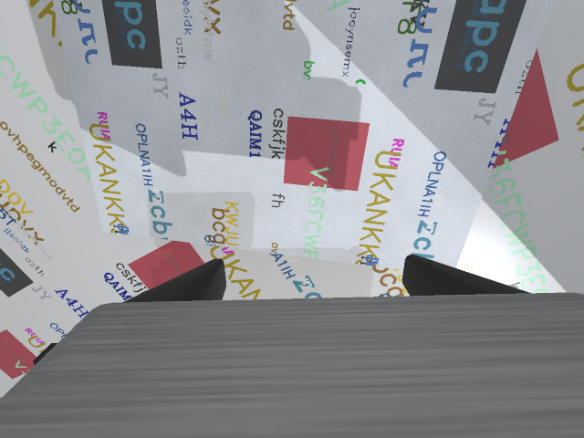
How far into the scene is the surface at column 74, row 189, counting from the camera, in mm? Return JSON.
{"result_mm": 181}
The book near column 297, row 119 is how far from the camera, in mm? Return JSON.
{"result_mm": 135}
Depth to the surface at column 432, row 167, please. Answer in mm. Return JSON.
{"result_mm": 136}
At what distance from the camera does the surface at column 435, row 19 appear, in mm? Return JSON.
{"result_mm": 113}
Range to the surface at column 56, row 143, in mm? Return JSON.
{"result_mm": 170}
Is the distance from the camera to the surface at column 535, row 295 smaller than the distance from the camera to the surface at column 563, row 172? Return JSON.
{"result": true}
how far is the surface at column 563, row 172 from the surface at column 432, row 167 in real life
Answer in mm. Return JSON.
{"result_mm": 72}
